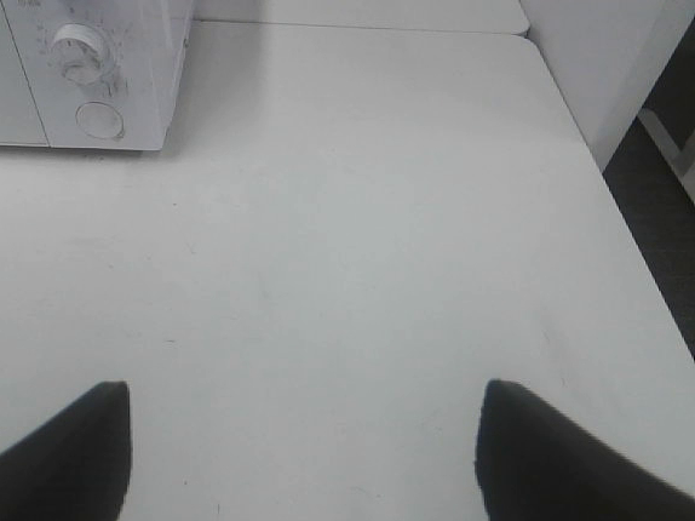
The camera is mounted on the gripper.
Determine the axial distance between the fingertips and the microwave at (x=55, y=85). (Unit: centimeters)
37.9
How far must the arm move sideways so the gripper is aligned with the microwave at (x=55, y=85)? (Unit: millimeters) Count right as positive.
-181
